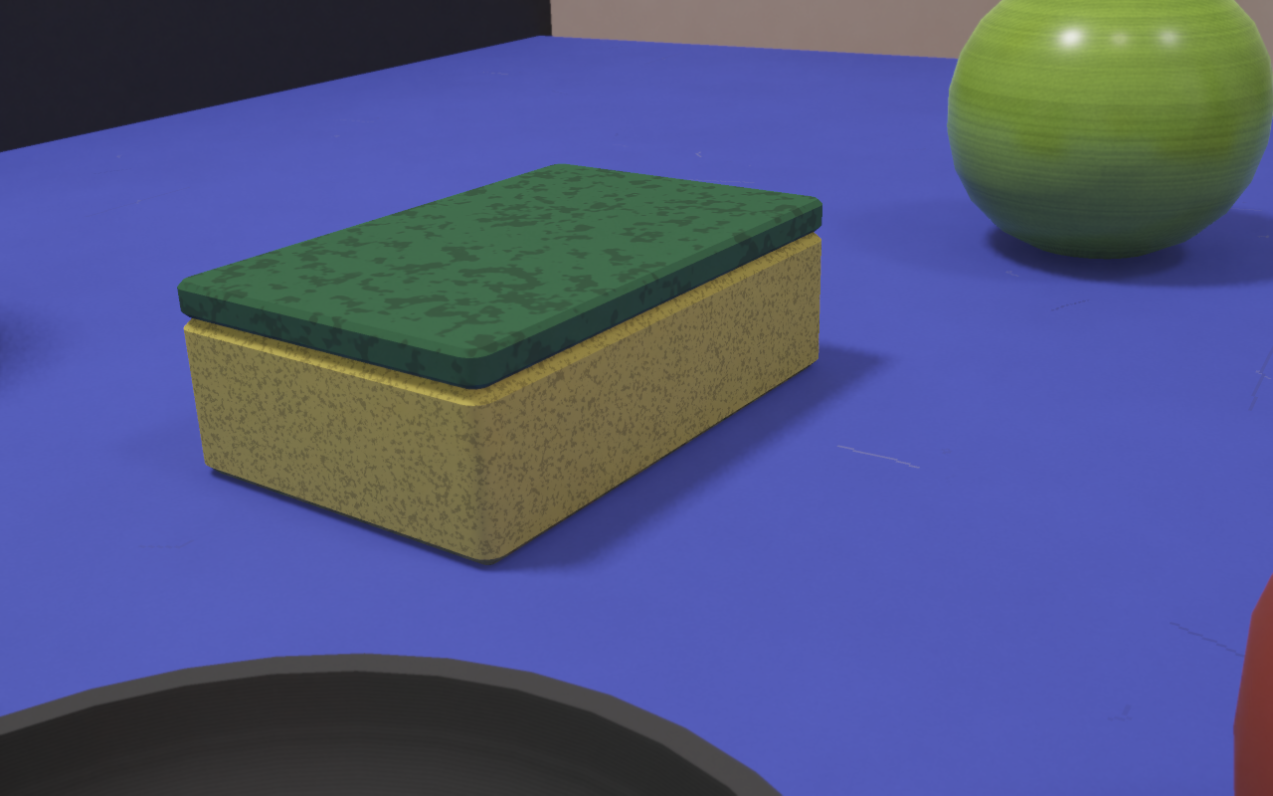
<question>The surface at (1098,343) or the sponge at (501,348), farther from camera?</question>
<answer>surface at (1098,343)</answer>
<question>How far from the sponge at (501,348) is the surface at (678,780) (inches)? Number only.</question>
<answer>3.4</answer>
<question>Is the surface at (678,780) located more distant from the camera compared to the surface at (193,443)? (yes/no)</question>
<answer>No.</answer>
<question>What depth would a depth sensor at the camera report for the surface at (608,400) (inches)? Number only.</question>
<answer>8.4</answer>
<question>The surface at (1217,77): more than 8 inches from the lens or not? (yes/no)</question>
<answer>Yes.</answer>
